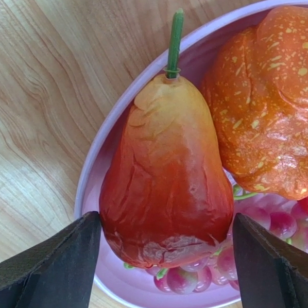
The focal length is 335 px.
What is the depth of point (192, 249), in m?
0.13
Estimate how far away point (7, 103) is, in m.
0.14
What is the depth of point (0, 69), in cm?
12.9
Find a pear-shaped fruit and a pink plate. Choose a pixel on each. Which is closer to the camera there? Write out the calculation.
Pear-shaped fruit: pixel (167, 176), depth ≈ 12.0 cm
Pink plate: pixel (159, 295), depth ≈ 22.1 cm
Compare the depths: 12.0 < 22.1
Closer to the camera: pear-shaped fruit
